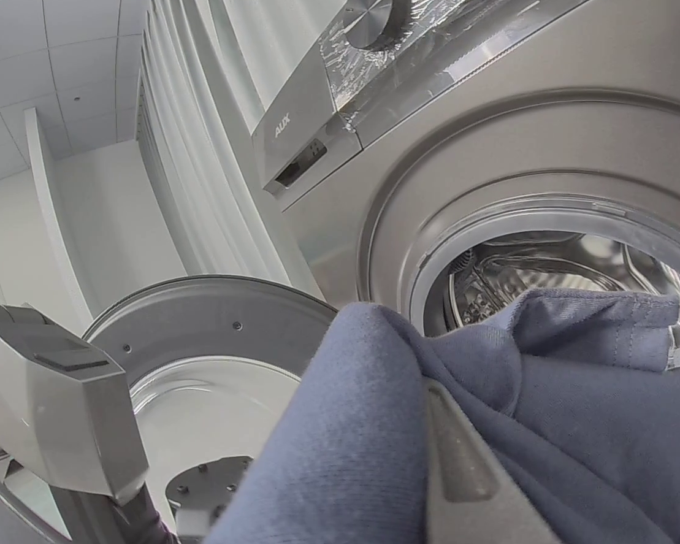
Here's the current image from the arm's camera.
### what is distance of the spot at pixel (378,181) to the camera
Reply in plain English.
Approximately 27.6 centimetres.

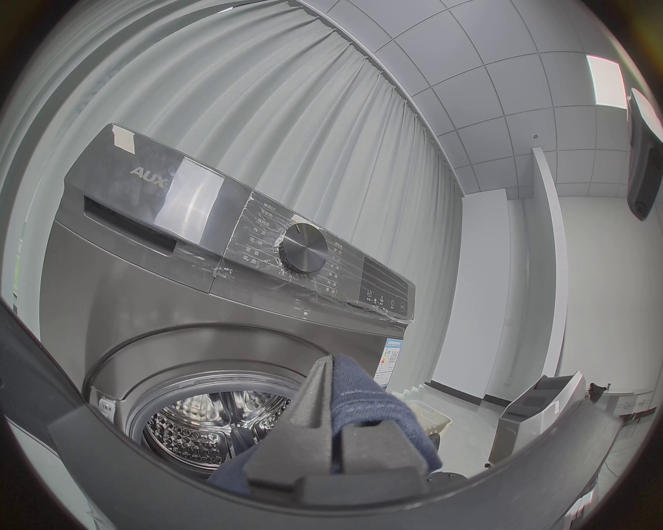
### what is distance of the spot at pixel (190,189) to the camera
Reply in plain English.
Approximately 14.4 centimetres.

